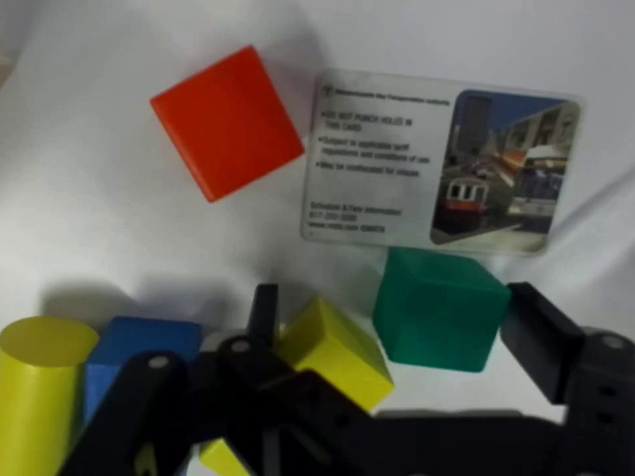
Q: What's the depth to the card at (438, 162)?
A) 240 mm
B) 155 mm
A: B)
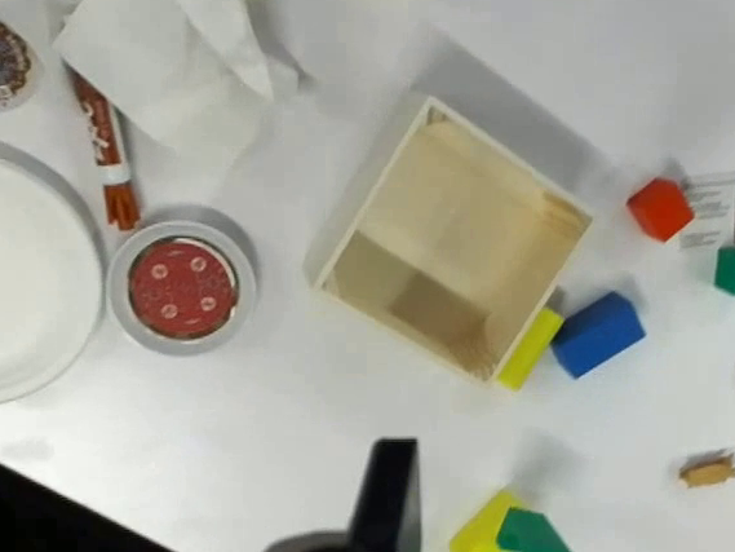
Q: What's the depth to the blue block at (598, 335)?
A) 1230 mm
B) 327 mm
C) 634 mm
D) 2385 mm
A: C)
